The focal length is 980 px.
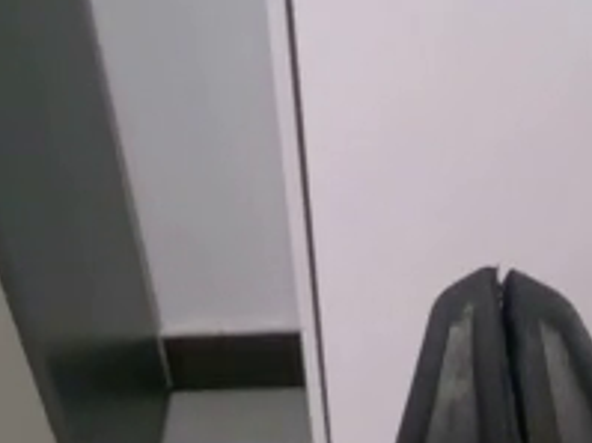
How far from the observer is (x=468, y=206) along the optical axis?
1.711 ft

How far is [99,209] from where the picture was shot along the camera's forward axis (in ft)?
2.434

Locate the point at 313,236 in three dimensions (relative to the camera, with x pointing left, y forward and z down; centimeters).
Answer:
(-1.1, 53.4, 0.9)

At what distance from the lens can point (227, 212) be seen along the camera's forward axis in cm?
82.9

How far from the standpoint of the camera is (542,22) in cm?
46.5

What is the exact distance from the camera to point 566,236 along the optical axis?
531 mm

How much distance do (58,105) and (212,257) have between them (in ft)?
0.772

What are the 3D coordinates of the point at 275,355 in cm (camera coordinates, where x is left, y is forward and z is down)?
(1.7, 88.9, 12.2)

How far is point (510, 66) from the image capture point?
478 millimetres

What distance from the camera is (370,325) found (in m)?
0.570

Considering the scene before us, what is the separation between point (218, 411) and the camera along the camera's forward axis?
2.894 feet

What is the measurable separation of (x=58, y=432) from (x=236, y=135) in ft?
0.906

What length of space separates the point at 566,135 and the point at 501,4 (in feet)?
0.261

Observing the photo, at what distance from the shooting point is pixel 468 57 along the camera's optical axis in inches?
18.73

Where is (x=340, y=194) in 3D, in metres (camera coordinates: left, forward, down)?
(-0.025, 0.519, -0.013)
